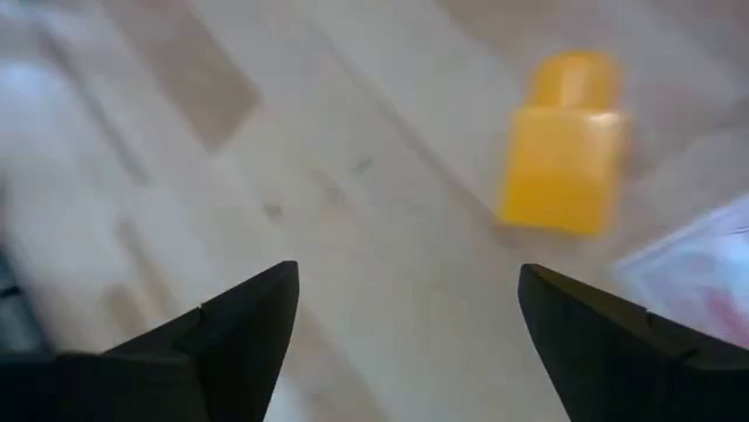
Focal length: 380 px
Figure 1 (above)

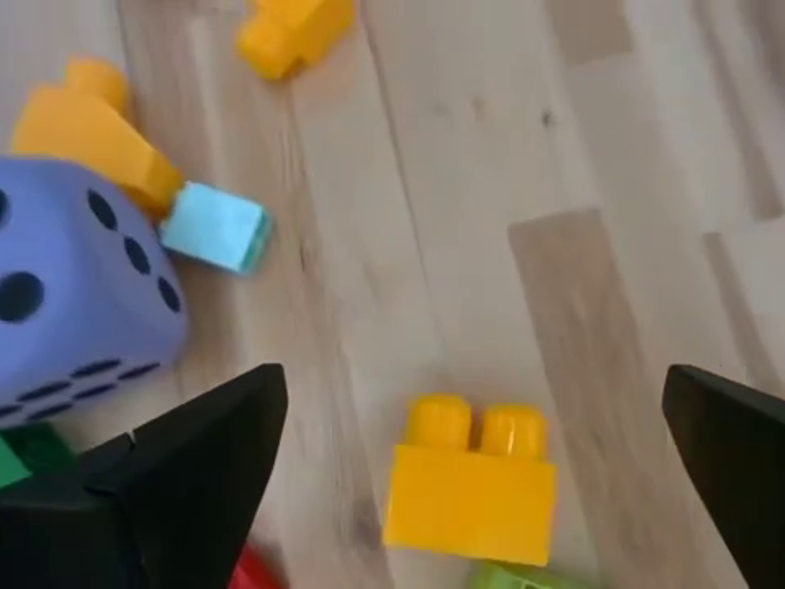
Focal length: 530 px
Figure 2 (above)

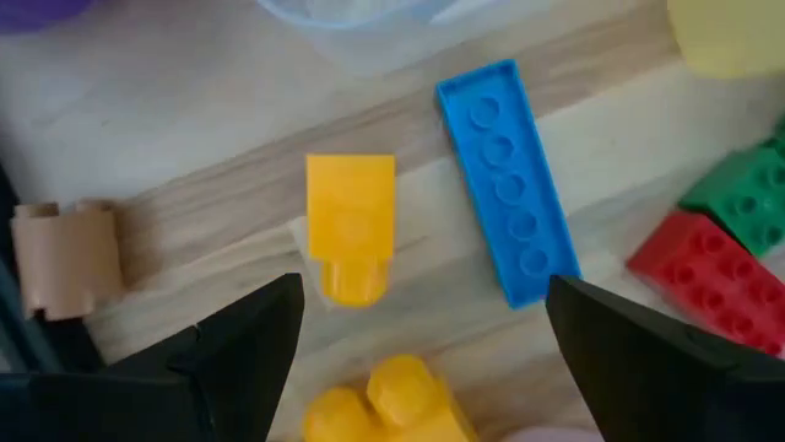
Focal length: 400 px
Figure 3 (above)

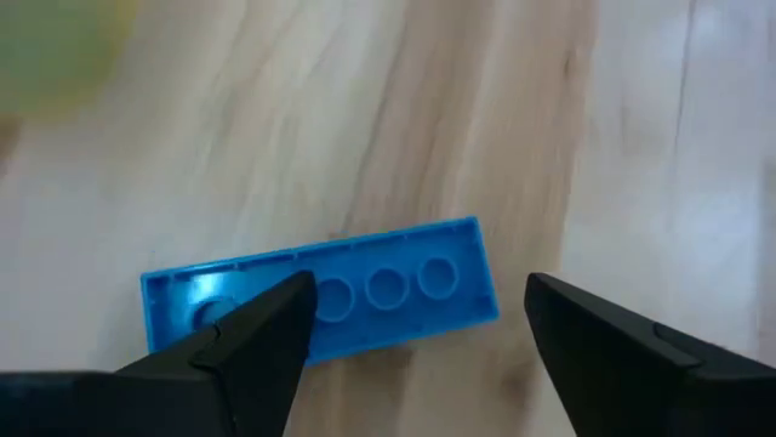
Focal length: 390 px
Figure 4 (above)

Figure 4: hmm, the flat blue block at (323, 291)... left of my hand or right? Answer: left
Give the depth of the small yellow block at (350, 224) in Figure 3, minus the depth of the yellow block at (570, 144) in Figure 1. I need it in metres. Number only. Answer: 0.024
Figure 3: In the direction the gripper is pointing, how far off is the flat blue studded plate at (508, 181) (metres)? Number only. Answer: 0.062
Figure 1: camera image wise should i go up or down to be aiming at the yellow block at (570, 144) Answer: up
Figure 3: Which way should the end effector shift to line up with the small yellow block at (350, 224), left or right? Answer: left
